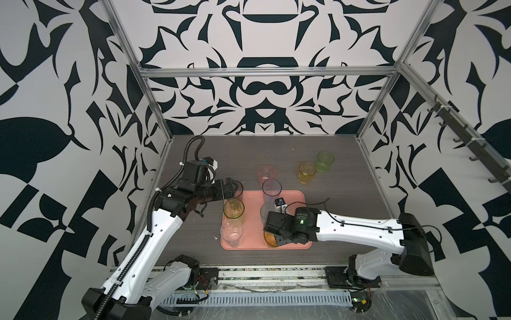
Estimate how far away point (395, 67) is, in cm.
94.7
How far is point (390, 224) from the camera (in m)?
0.45
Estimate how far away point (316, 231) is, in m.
0.49
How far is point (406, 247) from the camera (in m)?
0.41
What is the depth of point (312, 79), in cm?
101.6
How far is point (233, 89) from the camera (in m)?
1.05
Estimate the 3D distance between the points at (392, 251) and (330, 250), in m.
0.42
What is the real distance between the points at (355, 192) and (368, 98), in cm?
51.2
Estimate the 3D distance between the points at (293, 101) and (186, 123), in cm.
63.7
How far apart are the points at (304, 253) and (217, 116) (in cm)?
84.5
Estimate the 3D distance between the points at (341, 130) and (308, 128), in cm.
21.2
